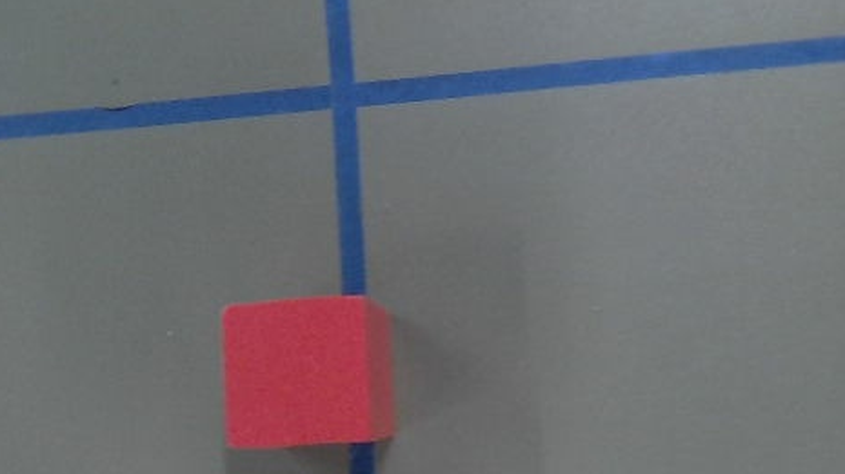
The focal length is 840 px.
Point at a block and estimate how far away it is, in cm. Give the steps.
Position in the image: (308, 358)
Edges: (304, 299), (311, 444)
Apparent size = sqrt((311 - 304)^2 + (444 - 299)^2) = 145 px
Physical size ≈ 4.9 cm
Depth = focal length * physical size / apparent size = 840 * 4.9 / 145 = 28.4 cm
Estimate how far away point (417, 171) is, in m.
0.334
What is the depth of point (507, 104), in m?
0.332
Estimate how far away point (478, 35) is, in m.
0.335
